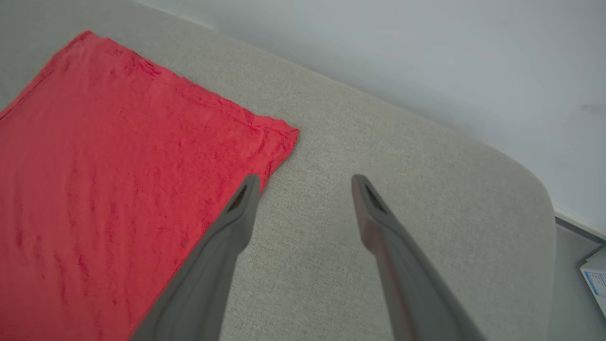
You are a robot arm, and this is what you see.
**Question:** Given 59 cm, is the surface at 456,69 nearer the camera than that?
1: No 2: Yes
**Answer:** 2

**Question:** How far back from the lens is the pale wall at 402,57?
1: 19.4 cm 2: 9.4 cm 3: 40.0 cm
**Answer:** 3

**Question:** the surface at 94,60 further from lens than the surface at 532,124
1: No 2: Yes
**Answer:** 1

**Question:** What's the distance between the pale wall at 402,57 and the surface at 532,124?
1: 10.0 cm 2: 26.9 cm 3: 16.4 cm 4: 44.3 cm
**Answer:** 2

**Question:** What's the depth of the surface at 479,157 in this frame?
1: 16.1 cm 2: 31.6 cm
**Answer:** 2

